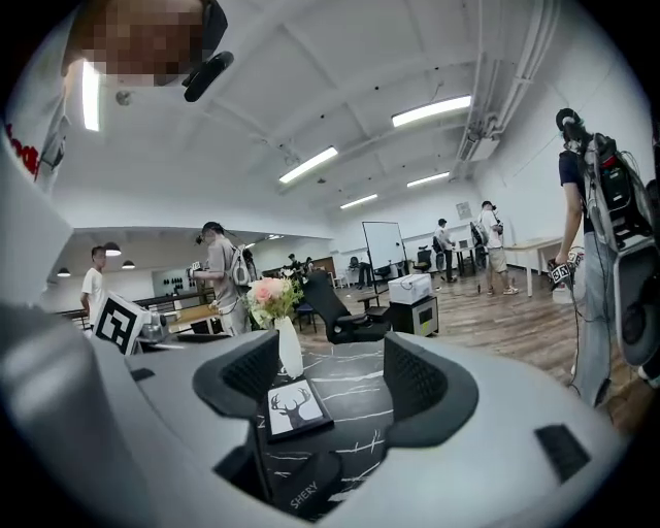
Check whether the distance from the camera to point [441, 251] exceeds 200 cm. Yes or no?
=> Yes
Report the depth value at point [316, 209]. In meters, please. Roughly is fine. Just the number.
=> 5.43
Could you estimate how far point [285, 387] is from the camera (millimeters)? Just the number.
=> 383
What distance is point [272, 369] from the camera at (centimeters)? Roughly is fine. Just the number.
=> 8
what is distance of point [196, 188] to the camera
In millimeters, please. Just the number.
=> 2281
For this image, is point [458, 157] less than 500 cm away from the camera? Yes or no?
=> Yes
